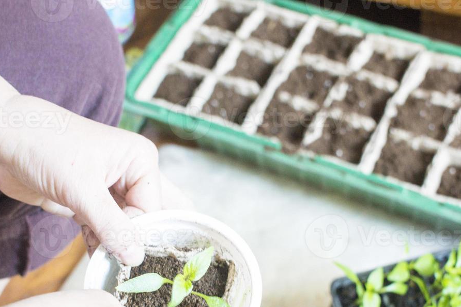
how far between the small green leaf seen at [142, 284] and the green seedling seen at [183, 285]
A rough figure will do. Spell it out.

One inch

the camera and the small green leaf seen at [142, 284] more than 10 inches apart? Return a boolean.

True

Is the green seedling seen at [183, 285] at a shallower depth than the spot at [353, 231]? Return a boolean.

True

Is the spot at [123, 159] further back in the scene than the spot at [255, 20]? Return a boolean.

False

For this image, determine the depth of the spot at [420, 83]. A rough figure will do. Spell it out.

Thirty-five inches

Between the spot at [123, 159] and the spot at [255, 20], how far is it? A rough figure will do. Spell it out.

Eighteen inches

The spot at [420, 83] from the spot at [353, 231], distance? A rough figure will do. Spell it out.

Six inches

